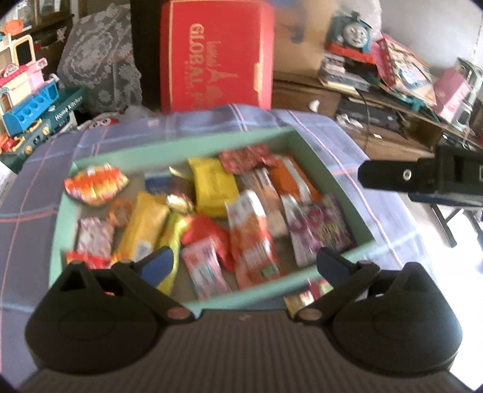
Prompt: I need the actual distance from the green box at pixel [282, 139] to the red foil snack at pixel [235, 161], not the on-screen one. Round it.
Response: 0.10 m

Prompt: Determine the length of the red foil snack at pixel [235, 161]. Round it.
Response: 0.09 m

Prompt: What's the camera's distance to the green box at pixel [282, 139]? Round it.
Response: 0.39 m

